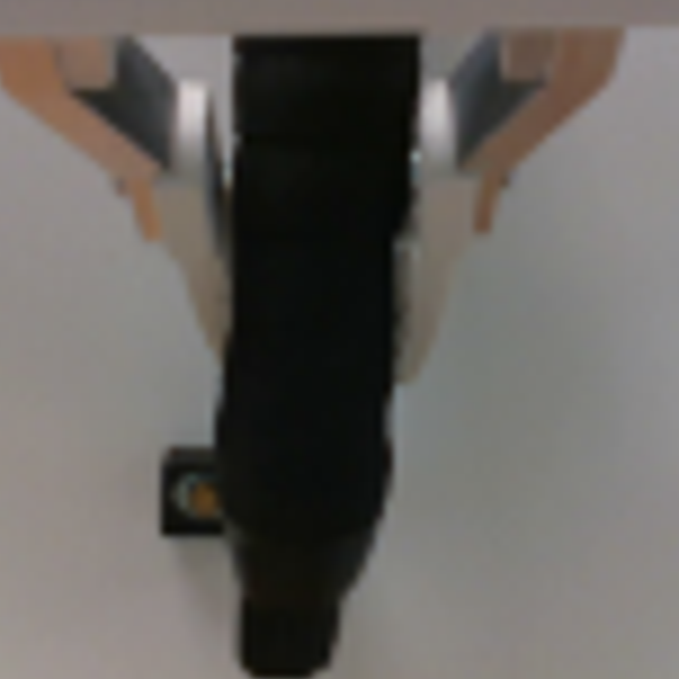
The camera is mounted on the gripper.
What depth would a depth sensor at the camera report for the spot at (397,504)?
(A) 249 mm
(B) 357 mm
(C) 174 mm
(A) 249 mm
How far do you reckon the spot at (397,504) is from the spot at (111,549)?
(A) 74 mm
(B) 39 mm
(A) 74 mm
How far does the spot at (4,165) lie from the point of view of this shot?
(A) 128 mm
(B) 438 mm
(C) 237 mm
(C) 237 mm
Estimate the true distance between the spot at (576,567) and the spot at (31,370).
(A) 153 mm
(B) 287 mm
(A) 153 mm
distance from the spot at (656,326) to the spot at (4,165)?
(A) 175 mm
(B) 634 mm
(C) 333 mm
(A) 175 mm
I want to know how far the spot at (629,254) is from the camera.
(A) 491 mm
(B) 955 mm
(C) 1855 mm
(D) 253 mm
(D) 253 mm
